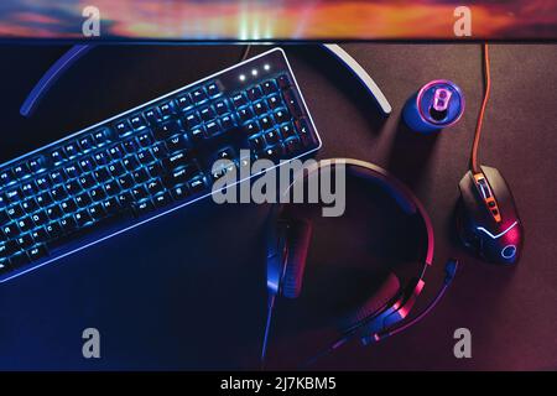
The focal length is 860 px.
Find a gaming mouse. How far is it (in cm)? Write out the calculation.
Position in the image: (489, 217)
Edges: (477, 173), (503, 262)
Span in pixels = √((503 - 477)² + (262 - 173)²) = 93 px
True span ≈ 10.8 cm
Depth = focal length × true span / span in pixels = 860 × 10.8 / 93 = 99.9 cm
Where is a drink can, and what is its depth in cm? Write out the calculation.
Position in the image: (435, 107)
Edges: (406, 123), (461, 90)
Span in pixels = √((461 - 406)² + (123 - 90)²) = 64 px
True span ≈ 7.3 cm
Depth = focal length × true span / span in pixels = 860 × 7.3 / 64 = 98.1 cm
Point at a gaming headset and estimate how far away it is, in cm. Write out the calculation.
Position in the image: (390, 287)
Edges: (274, 215), (432, 307)
Span in pixels = √((432 - 274)² + (307 - 215)²) = 183 px
True span ≈ 21.3 cm
Depth = focal length × true span / span in pixels = 860 × 21.3 / 183 = 100.1 cm
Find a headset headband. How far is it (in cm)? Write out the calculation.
Position in the image: (385, 185)
Edges: (318, 161), (432, 227)
Span in pixels = √((432 - 318)² + (227 - 161)²) = 132 px
True span ≈ 15.6 cm
Depth = focal length × true span / span in pixels = 860 × 15.6 / 132 = 101.6 cm
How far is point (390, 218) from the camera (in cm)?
105.0
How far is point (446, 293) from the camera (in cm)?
104.8
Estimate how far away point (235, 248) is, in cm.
104.8
